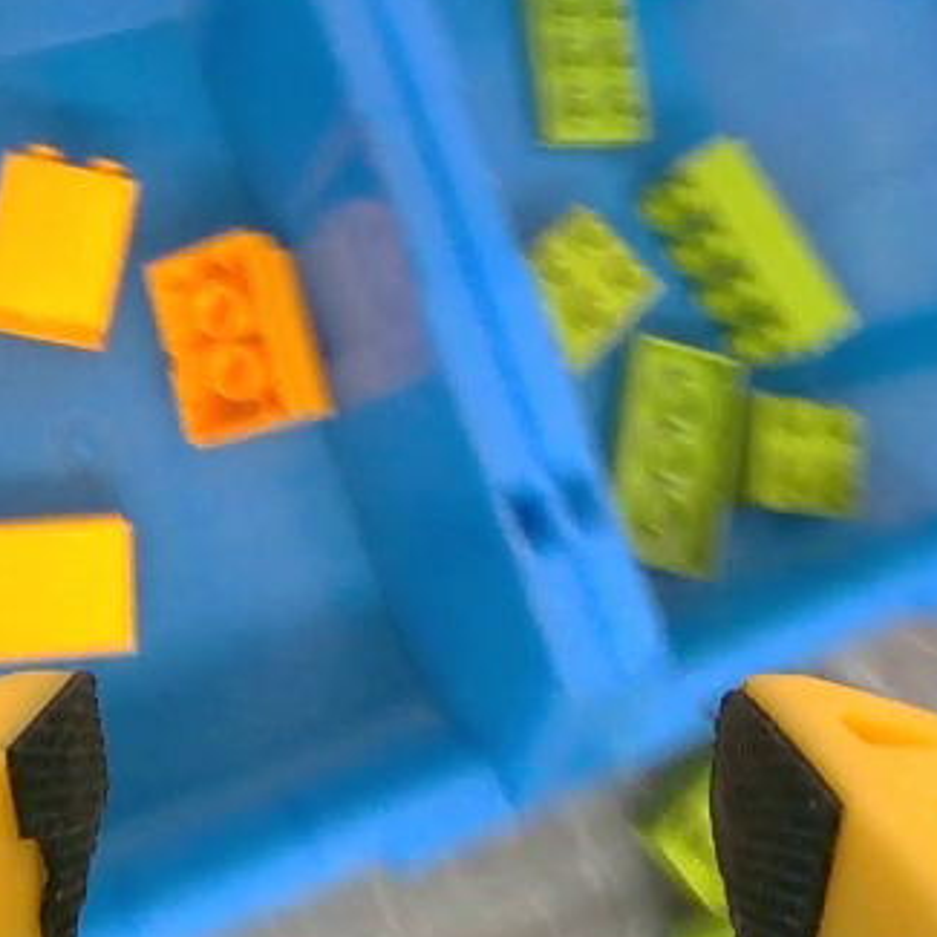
<question>Would pushing the orange lego at (226, 292) to the left, as seen from the camera, move it toward the green brick at (681, 399)?
A: no B: yes</question>
<answer>A</answer>
<question>Choose true or false: in the wrist camera view, the gripper is to the left of the green brick at (681, 399).
A: true B: false</question>
<answer>A</answer>
<question>Suppose a light puff of air blows the lime green lego at (578, 10) slightly toward the camera's right. Do the lime green lego at (578, 10) and the orange lego at (226, 292) end up further apart or closer together?
A: further apart B: closer together</question>
<answer>A</answer>
